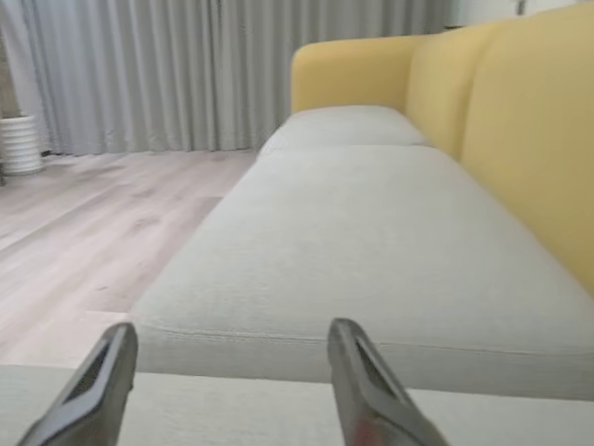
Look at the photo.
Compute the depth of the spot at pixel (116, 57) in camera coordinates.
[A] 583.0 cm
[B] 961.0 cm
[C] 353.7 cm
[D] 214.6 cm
[C] 353.7 cm
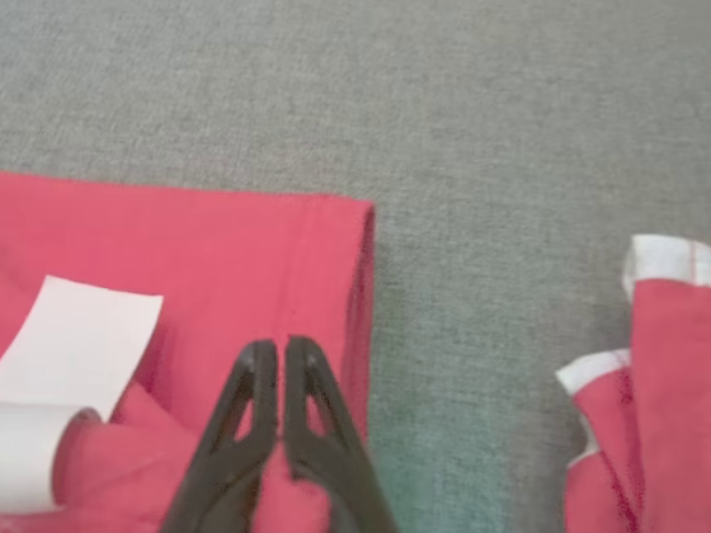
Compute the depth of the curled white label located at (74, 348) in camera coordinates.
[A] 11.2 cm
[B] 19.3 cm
[A] 11.2 cm
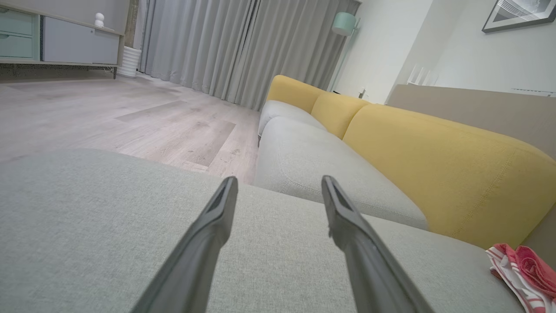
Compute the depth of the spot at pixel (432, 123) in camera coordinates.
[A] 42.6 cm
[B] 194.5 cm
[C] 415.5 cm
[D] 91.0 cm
[D] 91.0 cm
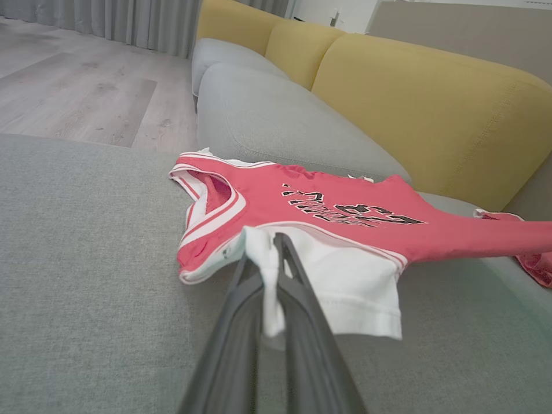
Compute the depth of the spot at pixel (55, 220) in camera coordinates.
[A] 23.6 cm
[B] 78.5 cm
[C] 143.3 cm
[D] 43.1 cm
[A] 23.6 cm
